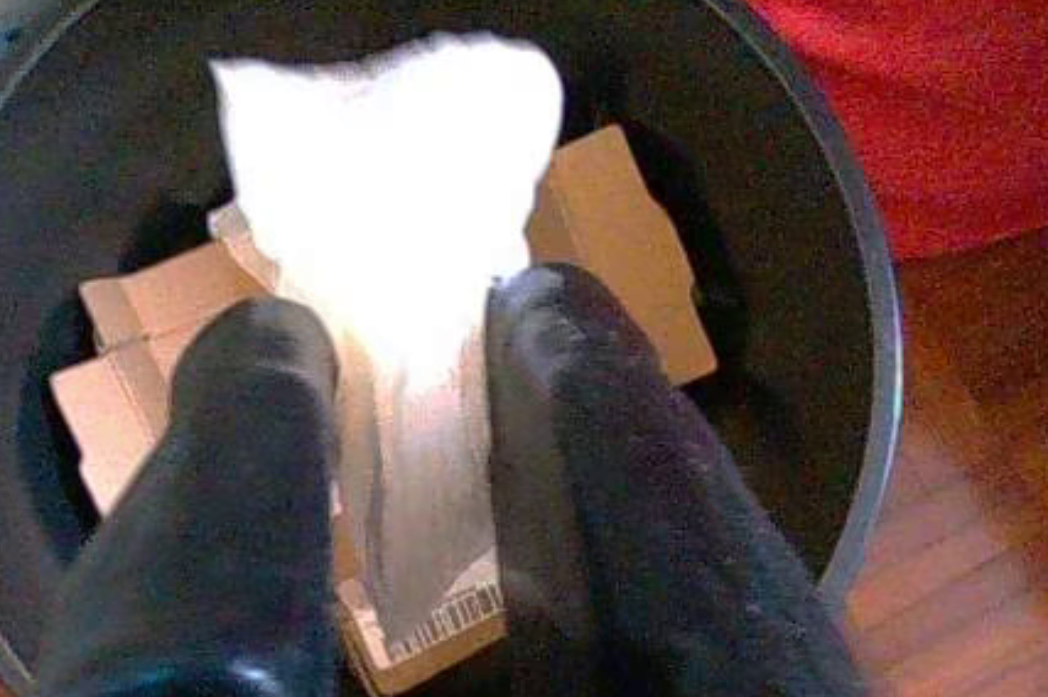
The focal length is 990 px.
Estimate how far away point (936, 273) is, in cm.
55.5
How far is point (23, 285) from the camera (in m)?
0.330
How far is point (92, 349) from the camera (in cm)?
36.1
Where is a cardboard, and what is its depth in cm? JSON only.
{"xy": [597, 222], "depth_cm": 33.4}
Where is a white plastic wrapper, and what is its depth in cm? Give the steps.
Pixel: (384, 173)
Endpoints: (385, 55), (446, 587)
Size in pixels = sqrt((446 - 385)^2 + (587 - 55)^2) = 535 px
True size ≈ 5.9 cm
Depth = focal length * true size / size in pixels = 990 * 5.9 / 535 = 10.9 cm
